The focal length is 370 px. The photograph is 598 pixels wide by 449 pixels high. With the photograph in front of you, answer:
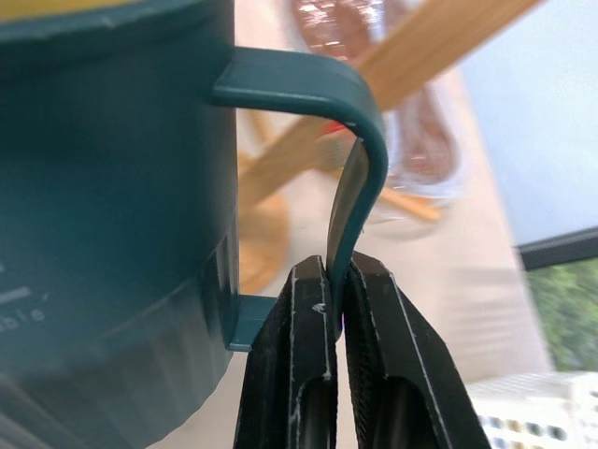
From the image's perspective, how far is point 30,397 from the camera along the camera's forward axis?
0.240 feet

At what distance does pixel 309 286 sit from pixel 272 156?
0.11 meters

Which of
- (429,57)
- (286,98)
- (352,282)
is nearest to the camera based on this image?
(286,98)

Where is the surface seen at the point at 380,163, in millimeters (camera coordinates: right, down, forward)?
(15, -10, 63)

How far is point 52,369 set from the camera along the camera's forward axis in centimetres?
7.0

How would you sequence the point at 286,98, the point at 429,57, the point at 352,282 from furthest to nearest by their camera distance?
1. the point at 429,57
2. the point at 352,282
3. the point at 286,98

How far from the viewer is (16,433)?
8.0cm

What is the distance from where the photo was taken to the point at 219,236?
79mm

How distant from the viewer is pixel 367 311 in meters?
0.07

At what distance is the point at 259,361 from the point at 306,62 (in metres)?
0.05

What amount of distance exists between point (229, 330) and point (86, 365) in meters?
0.04

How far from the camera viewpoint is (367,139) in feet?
0.20

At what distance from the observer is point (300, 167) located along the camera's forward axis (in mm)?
165

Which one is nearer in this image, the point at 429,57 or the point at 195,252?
the point at 195,252

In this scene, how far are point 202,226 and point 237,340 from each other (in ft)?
0.17

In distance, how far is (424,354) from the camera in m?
0.06

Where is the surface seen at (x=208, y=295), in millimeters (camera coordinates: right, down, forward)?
(-20, 16, 85)

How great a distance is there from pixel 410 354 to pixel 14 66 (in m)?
0.07

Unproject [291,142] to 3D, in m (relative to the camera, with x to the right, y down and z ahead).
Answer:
(-0.001, -0.035, 0.158)

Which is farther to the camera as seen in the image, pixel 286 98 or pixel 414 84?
pixel 414 84

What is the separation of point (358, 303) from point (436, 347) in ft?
0.05

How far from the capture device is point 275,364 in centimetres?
6.1

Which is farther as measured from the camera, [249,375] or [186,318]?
[186,318]
